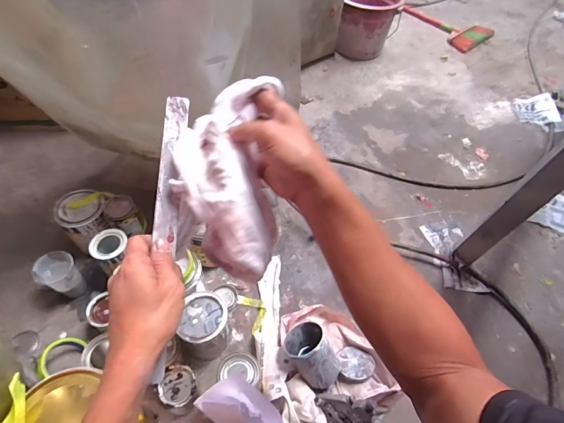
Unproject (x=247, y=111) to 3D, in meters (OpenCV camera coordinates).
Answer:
(-0.037, -0.109, 0.384)

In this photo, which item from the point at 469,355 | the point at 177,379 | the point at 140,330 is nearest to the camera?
the point at 140,330

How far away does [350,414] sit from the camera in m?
0.62

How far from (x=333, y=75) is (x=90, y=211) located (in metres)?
0.99

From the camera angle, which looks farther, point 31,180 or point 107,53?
point 31,180

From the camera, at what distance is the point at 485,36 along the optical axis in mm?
1661

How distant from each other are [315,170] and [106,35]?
0.41m

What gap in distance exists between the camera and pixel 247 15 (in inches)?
23.26

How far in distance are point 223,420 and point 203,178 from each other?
16.53 inches

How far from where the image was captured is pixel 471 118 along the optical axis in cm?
128.6

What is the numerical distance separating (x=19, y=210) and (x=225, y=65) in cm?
78.1

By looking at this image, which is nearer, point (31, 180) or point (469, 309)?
point (469, 309)

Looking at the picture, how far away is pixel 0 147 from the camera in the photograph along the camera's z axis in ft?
3.71

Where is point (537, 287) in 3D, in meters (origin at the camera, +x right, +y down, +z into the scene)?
(0.623, 0.185, 0.868)

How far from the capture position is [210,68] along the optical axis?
0.57 metres

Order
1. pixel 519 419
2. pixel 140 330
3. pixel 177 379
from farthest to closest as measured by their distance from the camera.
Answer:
pixel 177 379 → pixel 140 330 → pixel 519 419

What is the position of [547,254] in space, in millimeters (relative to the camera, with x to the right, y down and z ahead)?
(689, 112, 924)

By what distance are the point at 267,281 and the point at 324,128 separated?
23.71 inches

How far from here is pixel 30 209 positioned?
984 mm

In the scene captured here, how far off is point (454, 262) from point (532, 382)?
0.29 metres

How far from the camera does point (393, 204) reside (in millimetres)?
1007

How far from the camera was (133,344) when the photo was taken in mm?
293

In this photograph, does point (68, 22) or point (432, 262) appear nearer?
point (68, 22)
